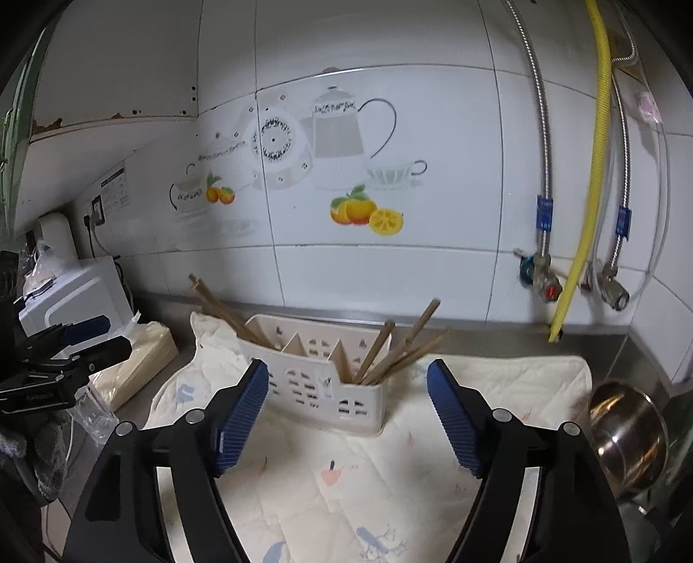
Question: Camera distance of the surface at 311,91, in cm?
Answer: 27.8 cm

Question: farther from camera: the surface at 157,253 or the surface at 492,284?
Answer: the surface at 157,253

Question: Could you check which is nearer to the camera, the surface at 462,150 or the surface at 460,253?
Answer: the surface at 462,150

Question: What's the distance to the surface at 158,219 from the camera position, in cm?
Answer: 44.7 cm

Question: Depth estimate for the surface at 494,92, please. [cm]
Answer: 21.9 cm

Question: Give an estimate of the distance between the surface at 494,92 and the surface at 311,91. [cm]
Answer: 23.8 cm

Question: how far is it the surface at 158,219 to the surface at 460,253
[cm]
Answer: 57.3 cm

